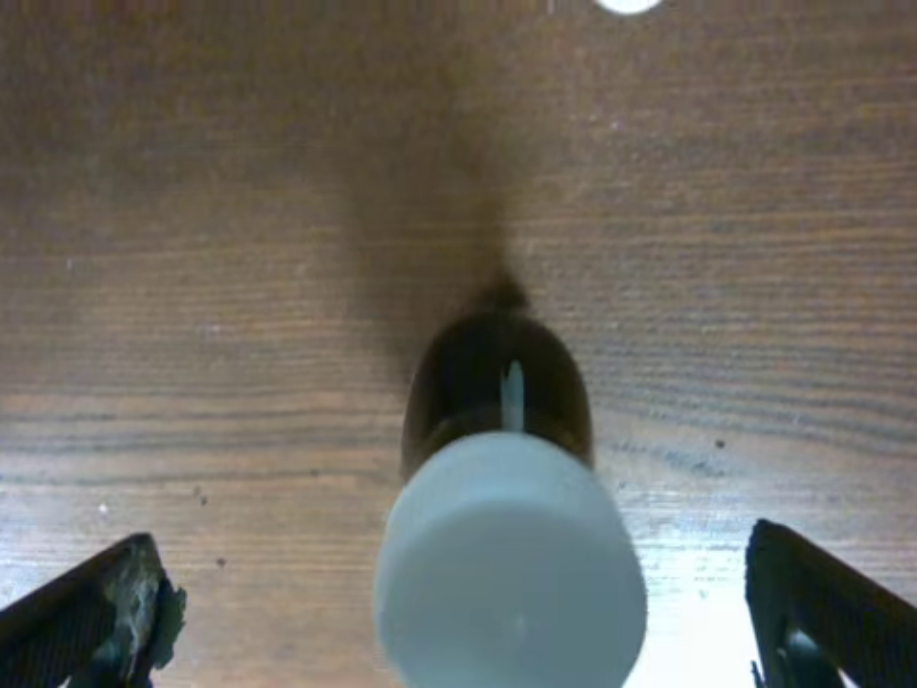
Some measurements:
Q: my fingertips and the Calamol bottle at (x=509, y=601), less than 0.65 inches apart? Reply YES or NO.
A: NO.
